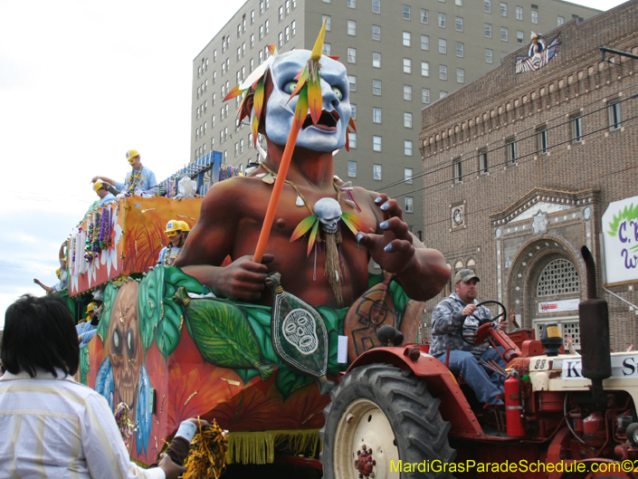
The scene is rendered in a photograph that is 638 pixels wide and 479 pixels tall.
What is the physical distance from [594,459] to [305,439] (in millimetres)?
2371

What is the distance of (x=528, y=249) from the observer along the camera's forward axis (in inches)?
1045

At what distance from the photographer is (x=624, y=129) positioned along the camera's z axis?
23.5m

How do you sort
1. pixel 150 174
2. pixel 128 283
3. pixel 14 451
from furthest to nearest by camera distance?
pixel 150 174 → pixel 128 283 → pixel 14 451

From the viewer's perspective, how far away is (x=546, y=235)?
83.6 ft

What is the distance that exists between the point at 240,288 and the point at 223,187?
33.1 inches

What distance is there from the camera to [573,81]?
25493 mm

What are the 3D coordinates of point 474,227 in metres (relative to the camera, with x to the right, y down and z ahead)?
(7.02, -0.53, 29.85)

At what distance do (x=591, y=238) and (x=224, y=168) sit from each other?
1892 centimetres

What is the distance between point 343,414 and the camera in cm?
429

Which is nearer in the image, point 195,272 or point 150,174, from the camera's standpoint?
point 195,272

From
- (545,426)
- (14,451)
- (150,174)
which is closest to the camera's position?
(14,451)

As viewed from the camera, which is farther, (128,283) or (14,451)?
(128,283)

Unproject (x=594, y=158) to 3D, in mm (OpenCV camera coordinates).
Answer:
(10210, -2990, 24577)

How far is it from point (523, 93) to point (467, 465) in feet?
85.2

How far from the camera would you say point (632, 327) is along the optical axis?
22.2m

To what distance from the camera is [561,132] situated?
1028 inches

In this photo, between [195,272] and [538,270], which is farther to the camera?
[538,270]

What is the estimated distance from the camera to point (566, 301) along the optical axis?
81.4 ft

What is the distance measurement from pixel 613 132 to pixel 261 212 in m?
22.2

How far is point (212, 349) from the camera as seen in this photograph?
4.60m

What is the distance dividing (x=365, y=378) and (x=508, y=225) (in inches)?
975

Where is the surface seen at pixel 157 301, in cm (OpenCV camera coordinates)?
(-116, 44, 475)
